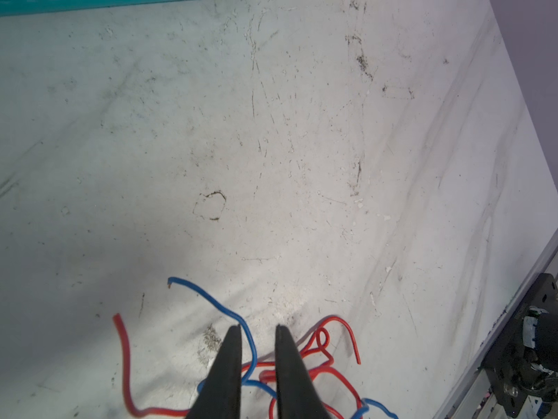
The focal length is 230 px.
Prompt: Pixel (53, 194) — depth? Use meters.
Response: ~0.12 meters

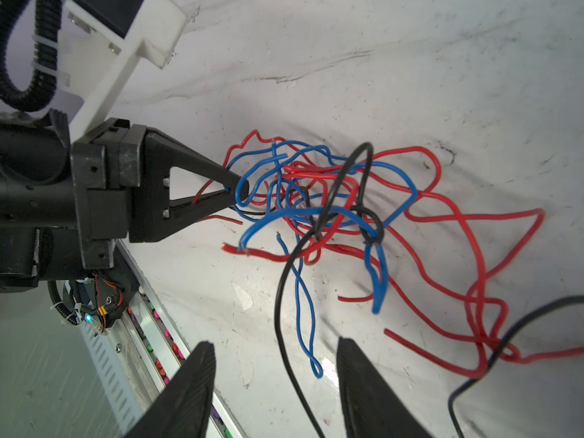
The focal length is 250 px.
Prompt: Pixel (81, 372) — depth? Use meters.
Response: ~0.31 meters

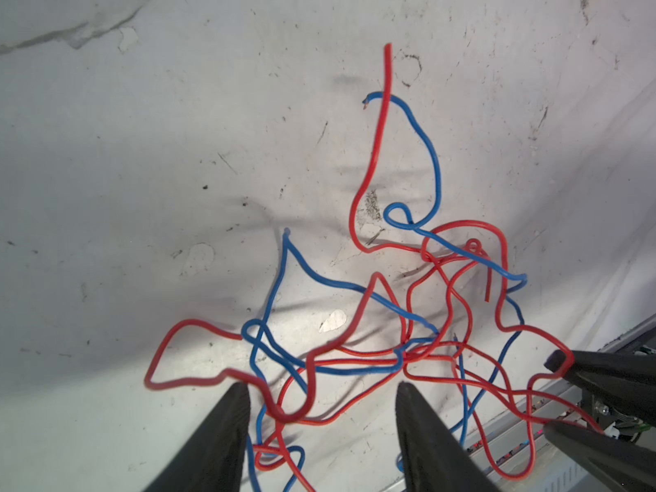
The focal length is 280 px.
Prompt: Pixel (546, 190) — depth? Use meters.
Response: ~0.25 meters

